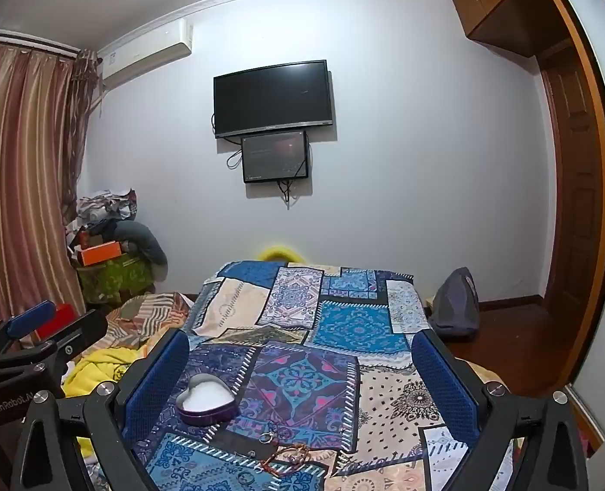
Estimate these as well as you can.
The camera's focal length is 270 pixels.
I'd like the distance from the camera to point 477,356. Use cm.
116.8 cm
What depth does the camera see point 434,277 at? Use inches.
63.6 in
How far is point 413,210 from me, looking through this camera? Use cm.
153.6 cm
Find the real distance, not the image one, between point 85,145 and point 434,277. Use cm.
301.1 cm
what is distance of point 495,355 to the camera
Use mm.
1141 mm
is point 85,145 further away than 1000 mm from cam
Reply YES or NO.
YES
